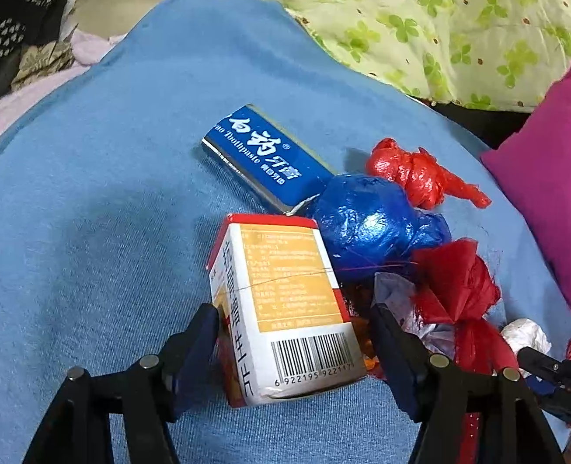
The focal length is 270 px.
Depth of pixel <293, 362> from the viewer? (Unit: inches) That's 3.4in.
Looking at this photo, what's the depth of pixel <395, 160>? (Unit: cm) Approximately 20.9cm.
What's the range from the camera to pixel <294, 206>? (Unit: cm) About 16.1cm from the camera.
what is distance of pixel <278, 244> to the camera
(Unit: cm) 11.4cm, roughly.
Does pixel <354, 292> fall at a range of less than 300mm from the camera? Yes
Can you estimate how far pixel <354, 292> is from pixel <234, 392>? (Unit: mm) My estimate is 82mm.
